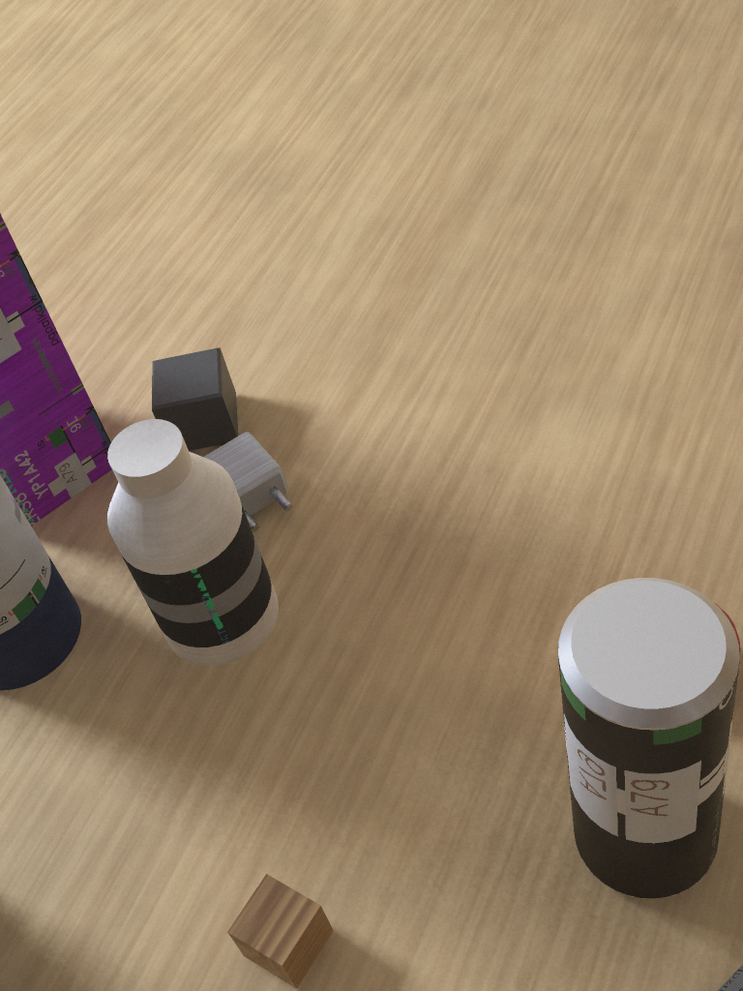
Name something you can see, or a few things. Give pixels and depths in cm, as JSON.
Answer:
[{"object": "bottle", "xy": [189, 546], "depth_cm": 48.7}, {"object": "cube", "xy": [281, 930], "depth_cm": 44.1}]

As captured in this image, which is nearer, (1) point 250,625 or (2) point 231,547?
(2) point 231,547

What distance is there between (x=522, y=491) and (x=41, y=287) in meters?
0.340

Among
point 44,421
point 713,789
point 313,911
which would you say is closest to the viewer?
point 713,789

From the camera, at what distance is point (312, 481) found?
0.610m

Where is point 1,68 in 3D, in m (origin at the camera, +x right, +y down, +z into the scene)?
(-0.279, -0.322, 0.928)

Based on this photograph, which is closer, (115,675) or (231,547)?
(231,547)

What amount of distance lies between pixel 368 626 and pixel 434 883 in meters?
0.123

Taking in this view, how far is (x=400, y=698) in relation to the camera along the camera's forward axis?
52.3 cm

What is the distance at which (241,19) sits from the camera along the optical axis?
0.916 meters

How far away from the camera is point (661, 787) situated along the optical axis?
0.380 m

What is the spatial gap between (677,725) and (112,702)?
0.281m

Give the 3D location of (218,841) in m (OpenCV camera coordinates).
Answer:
(-0.062, 0.139, 0.494)

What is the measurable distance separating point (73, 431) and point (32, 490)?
0.036 m

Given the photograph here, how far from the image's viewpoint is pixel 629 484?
0.576 meters

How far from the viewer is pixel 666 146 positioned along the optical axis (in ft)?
2.410

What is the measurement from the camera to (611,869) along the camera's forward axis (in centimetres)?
43.8

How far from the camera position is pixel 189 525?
48.6 cm
